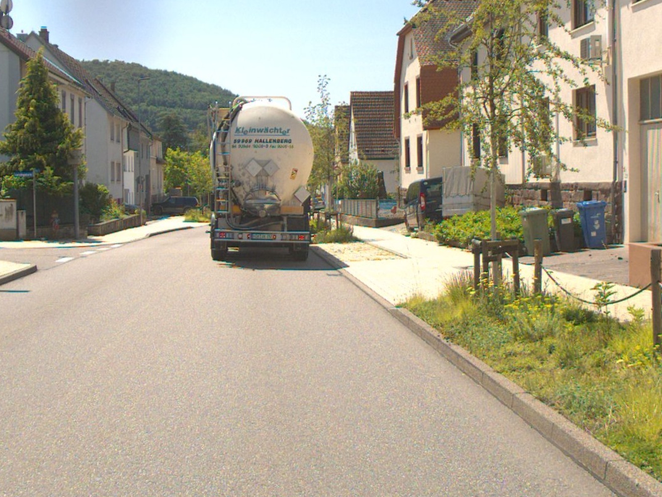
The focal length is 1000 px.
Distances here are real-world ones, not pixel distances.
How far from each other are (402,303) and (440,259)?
32.6 ft

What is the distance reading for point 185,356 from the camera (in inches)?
394

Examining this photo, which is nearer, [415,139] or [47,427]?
[47,427]

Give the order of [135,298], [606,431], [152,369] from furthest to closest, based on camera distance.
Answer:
1. [135,298]
2. [152,369]
3. [606,431]

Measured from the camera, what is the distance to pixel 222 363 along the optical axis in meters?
9.61

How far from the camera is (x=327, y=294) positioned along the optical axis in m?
17.0

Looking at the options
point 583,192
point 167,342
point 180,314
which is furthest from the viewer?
point 583,192

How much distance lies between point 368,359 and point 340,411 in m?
2.60

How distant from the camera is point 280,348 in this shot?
35.0 feet

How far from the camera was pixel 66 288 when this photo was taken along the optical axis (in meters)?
17.6

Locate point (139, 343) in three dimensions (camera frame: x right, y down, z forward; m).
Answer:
(-2.10, 0.99, 10.89)

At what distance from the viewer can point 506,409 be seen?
7687 mm

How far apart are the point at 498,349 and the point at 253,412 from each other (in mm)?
3214

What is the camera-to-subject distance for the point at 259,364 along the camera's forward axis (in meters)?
9.69

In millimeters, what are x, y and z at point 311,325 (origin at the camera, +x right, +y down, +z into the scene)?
(-247, 928, 12630)

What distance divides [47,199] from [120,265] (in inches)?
574

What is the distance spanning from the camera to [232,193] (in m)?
23.6

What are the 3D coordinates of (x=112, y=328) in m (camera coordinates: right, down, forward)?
(-2.70, 0.94, 12.22)

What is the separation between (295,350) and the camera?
35.0ft

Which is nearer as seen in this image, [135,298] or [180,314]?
[180,314]

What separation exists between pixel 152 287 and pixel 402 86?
3945cm

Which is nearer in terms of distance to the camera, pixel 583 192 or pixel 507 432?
pixel 507 432

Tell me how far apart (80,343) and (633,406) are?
20.9ft
